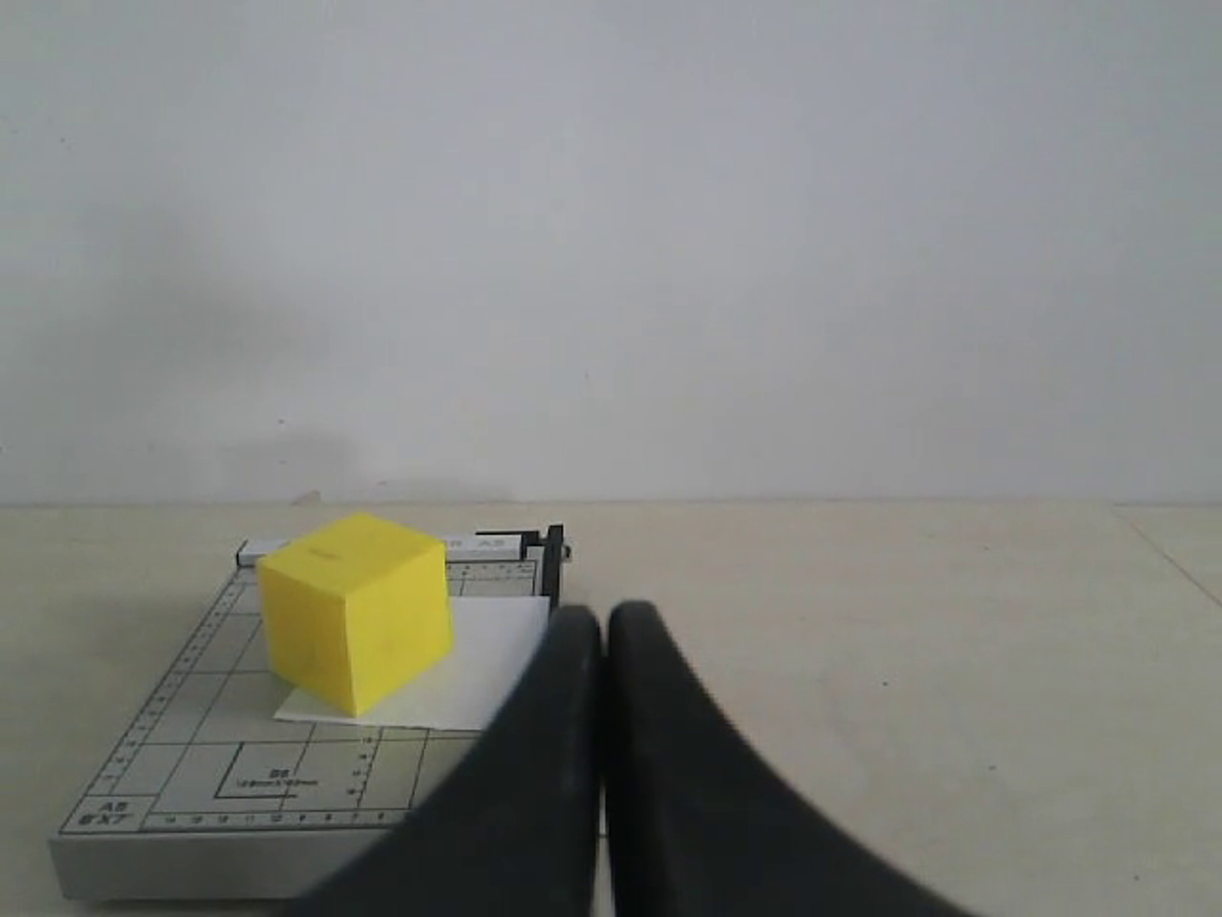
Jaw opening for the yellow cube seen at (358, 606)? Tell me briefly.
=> Looks like 8.4 centimeters.
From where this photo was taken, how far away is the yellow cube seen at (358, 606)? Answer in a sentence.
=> The yellow cube seen at (358, 606) sits about 40.2 centimeters away.
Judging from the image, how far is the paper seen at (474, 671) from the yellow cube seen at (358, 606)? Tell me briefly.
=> Approximately 7.2 centimeters.
